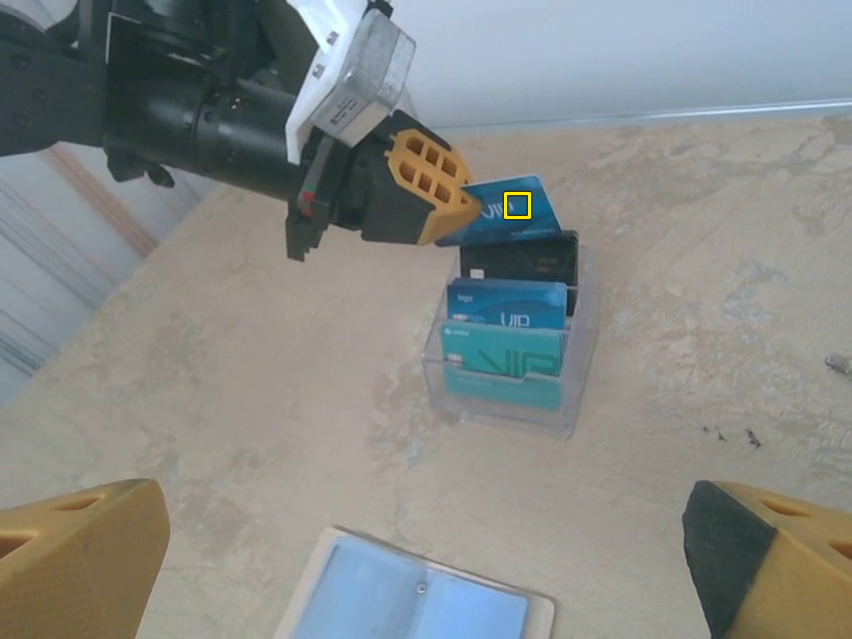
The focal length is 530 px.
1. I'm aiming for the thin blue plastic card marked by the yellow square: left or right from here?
right
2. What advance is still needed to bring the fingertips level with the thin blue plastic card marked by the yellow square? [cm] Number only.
22.5
